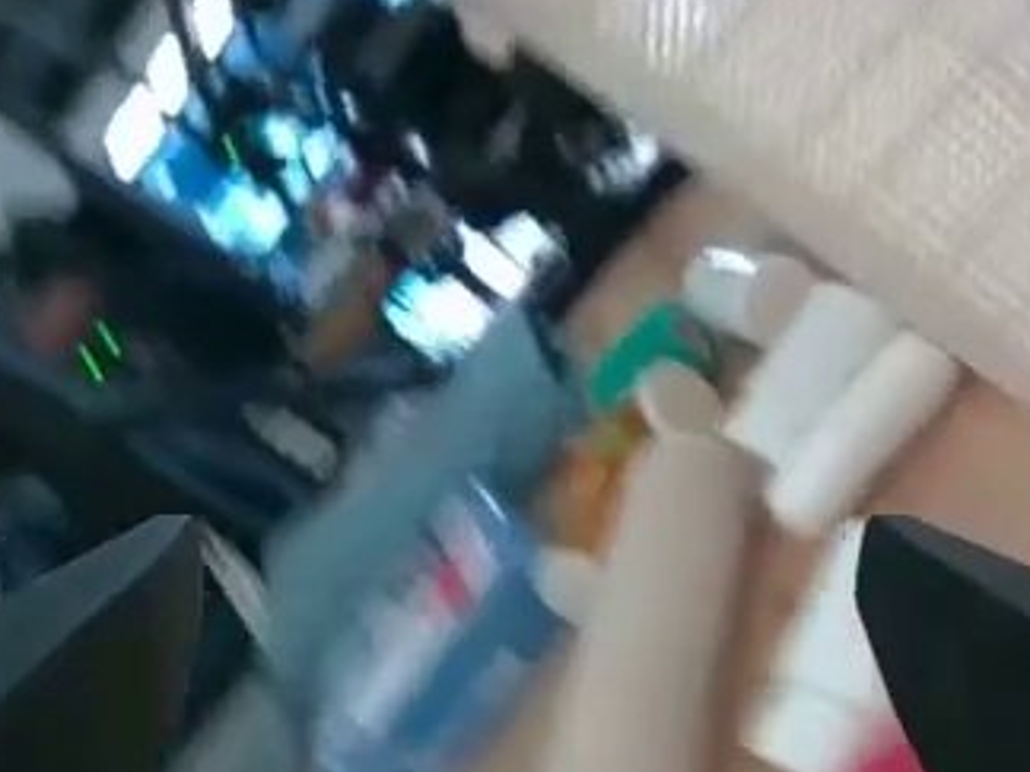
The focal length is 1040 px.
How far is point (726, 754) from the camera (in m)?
0.332
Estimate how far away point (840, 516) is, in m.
0.359
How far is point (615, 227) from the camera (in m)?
0.739
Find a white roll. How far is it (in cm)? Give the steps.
Pixel: (898, 395)
Endpoints: (828, 407), (887, 460)
Span in the image = sqrt((887 - 828)**2 + (460 - 407)**2) = 79 px
Physical span ~ 2.6 cm
Depth = focal length * physical span / span in the image = 1040 * 2.6 / 79 = 34.2 cm
